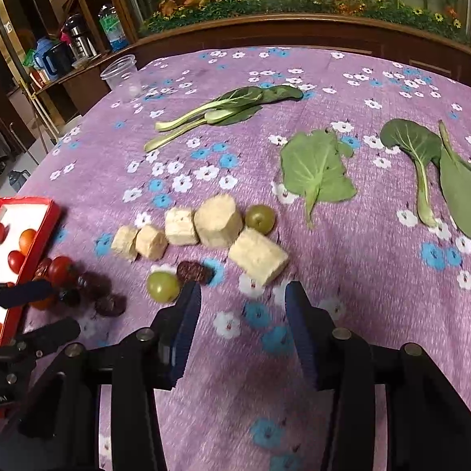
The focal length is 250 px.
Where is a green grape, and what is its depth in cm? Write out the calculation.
Location: (260, 217)
Edges: (246, 210), (273, 224)
Size in the image = sqrt((273 - 246)^2 + (224 - 210)^2) = 30 px
Physical size ≈ 2.3 cm
Distance = focal length * physical size / size in the image = 250 * 2.3 / 30 = 19.2 cm
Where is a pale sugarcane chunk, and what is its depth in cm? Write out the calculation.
Location: (260, 257)
Edges: (235, 240), (279, 273)
Size in the image = sqrt((279 - 235)^2 + (273 - 240)^2) = 55 px
Physical size ≈ 3.8 cm
Distance = focal length * physical size / size in the image = 250 * 3.8 / 55 = 17.3 cm
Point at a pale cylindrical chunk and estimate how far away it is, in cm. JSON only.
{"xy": [150, 239], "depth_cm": 19.1}
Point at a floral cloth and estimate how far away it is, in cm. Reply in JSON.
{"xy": [242, 363], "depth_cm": 14.8}
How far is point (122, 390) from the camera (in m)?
0.050
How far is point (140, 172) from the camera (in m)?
0.280
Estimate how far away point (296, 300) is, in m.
0.095
